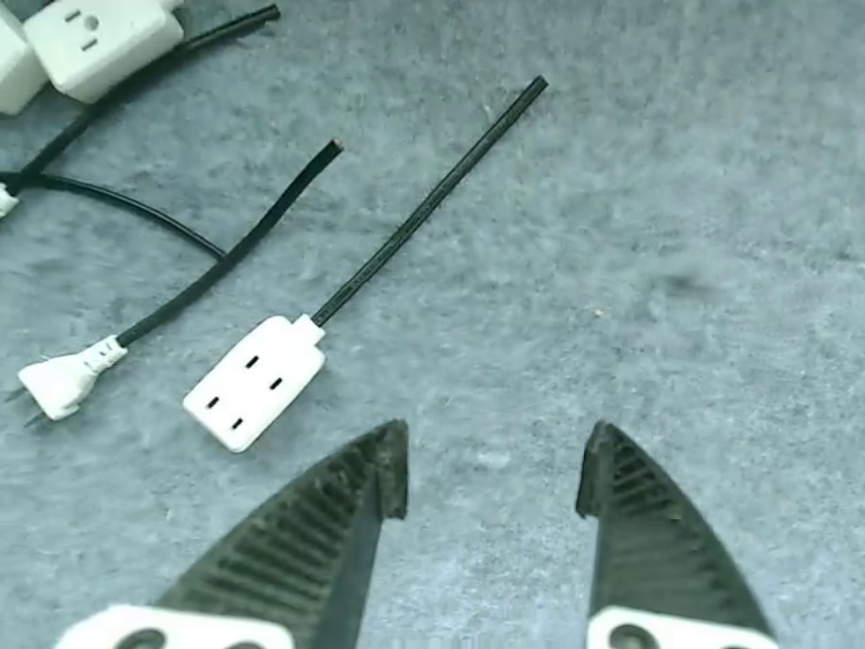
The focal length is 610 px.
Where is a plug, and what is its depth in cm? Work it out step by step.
Position in the image: (61, 377)
Edge pixels: (34, 397), (127, 351)
Size in the image = sqrt((127 - 34)^2 + (397 - 351)^2) = 104 px
True size: about 3.9 cm
Distance = focal length * true size / size in the image = 610 * 3.9 / 104 = 22.9 cm
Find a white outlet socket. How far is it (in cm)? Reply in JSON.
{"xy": [253, 384], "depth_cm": 22.8}
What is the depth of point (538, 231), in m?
0.241
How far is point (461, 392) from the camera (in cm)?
24.6
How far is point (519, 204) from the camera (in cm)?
24.1
